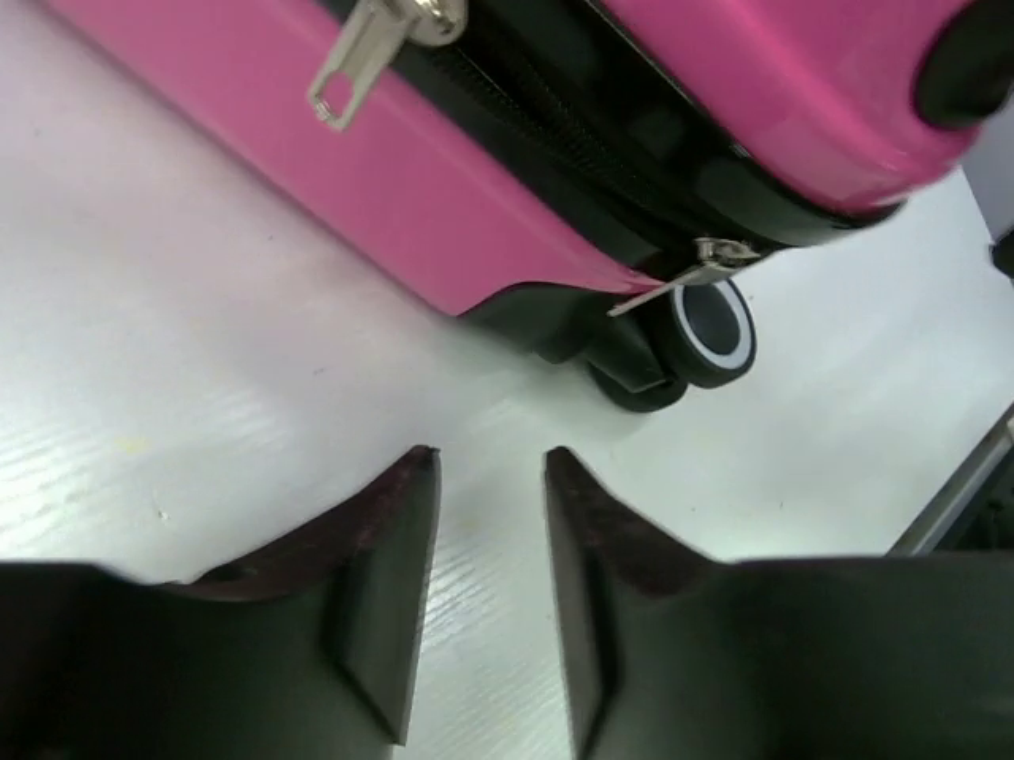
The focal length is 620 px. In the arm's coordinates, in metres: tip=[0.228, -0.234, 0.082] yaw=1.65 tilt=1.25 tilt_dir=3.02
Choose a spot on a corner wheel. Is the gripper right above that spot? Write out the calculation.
Corner wheel: at (697, 325)
Going straight down, the gripper lands at: (382, 494)
Gap right in the picture ≈ 0.094 m
Gap up in the picture ≈ 0.060 m
Picture right, in the arm's axes = (cos(yaw), sin(yaw)) = (cos(1.65), sin(1.65)) = (-0.079, 0.997)
Picture up, in the arm's axes = (-sin(yaw), cos(yaw)) = (-0.997, -0.079)
Move = gap right × picture right + gap up × picture up = 0.094 × (-0.079, 0.997) + 0.060 × (-0.997, -0.079) = (-0.067, 0.089) m
Goal = tip + move = (0.228, -0.234) + (-0.067, 0.089) = (0.161, -0.145) m
Length of the move = √((-0.067)² + 0.089²) = 0.111 m
Lined up (within 0.02 m)? 0.111 ≥ 0.02, so no
